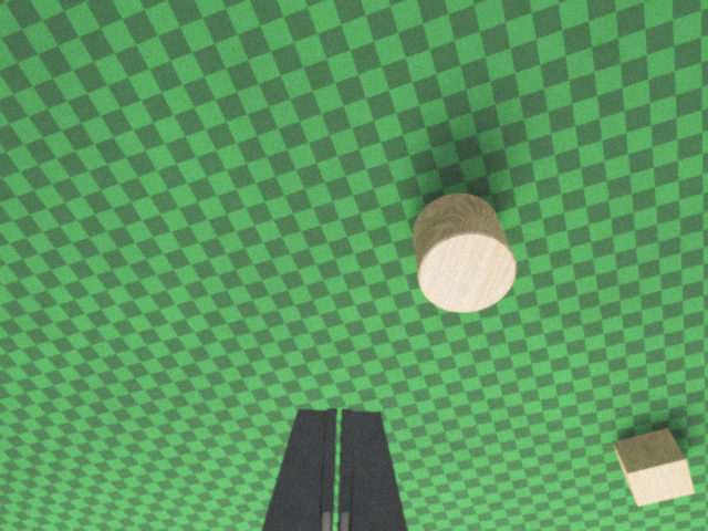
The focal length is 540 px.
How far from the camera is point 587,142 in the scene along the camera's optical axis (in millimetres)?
252

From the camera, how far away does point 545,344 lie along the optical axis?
0.32 m

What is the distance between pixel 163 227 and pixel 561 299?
0.717 ft

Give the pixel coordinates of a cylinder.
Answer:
[462,253]

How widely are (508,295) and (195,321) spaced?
0.18 meters

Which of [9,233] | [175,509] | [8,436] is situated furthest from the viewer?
[175,509]

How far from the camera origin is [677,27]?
22.4 centimetres

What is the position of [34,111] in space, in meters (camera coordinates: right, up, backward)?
(-0.147, 0.071, -0.251)

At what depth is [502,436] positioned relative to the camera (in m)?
0.36

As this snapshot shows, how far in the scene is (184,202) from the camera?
0.28 metres

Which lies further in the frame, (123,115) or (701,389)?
(701,389)

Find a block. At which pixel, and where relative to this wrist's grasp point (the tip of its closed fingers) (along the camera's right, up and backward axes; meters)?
(654,467), offset (0.191, -0.090, -0.225)

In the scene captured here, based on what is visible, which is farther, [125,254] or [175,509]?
[175,509]

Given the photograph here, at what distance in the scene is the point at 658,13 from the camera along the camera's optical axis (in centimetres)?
22.2

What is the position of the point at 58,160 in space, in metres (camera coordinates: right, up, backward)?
(-0.144, 0.051, -0.264)

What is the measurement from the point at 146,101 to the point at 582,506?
1.303 ft

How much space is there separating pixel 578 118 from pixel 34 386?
354 mm

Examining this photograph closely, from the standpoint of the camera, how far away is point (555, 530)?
1.378 ft

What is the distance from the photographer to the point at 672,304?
0.30 m
